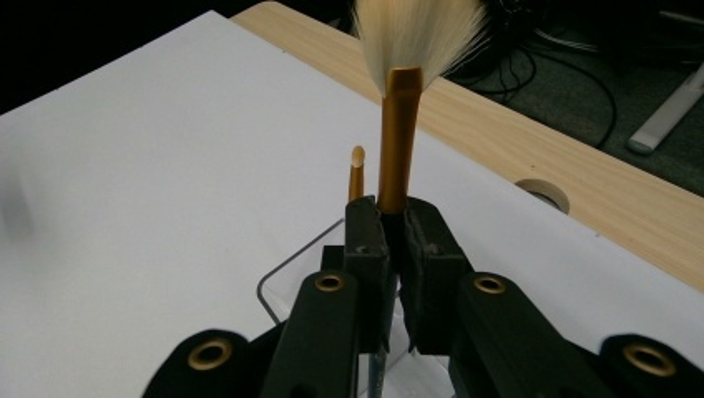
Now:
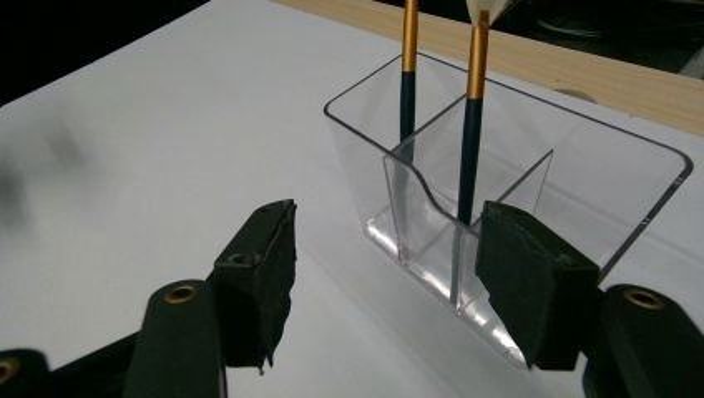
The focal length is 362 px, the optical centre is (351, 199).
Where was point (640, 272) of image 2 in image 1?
out of view
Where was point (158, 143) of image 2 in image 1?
[116, 206]
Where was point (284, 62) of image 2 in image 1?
[255, 116]
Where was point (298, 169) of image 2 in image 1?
[255, 263]
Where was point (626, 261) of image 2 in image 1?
out of view
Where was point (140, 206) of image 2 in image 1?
[90, 287]
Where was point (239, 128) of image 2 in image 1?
[201, 199]
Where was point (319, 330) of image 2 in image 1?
out of view
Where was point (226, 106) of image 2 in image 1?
[190, 167]
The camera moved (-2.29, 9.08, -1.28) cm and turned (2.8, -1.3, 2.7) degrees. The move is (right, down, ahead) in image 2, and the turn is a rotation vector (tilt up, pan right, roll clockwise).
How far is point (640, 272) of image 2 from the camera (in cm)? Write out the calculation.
Same point in image 1: out of view, so can't triangulate
Depth by eye ~ 19.5 cm
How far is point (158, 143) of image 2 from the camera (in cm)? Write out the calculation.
Same point in image 1: (116, 206)
Lens distortion: small
Without the rotation = (116, 206) rotated by (-2.8, 1.3, -2.7) degrees = (128, 234)
Parallax in y = 234 - 143 = 91 px
Pixels from centre = 234 - 199 = 35 px
Depth = (focal length * move down - pixels from centre * move ahead) / parallax = (362 * 9.08 - 35 * (-1.28)) / 91 = (3286.96 - (-44.8)) / 91 = 3331.76 / 91 = 36.6 cm
